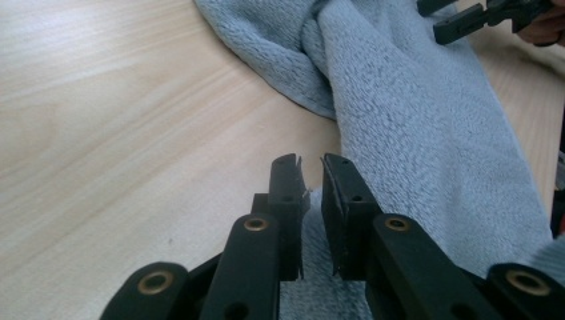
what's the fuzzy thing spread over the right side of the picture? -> a blue-grey towel
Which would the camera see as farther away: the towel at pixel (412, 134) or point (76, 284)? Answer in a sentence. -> In this photo, of the towel at pixel (412, 134) and point (76, 284), the more distant one is the towel at pixel (412, 134).
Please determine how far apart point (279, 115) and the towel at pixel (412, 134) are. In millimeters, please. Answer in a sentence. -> From point (279, 115) to the towel at pixel (412, 134) it is 80mm.
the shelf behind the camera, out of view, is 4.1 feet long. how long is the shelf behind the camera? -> the shelf is 4.1 feet long.
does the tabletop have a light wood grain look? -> yes, it's a pale surface with a visible wood grain.
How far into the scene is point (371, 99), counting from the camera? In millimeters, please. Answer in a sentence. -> From the viewpoint of this photo, point (371, 99) is 161mm away.
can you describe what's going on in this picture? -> a soft blue-grey towel lies partly bunched up on a light wood-grain table. a black gripper with brass-coloured rings at its joints reaches in from the bottom, and part of another black gripper shows at the top right near a hand.
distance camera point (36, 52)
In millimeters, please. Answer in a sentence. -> The depth of point (36, 52) is 161mm.
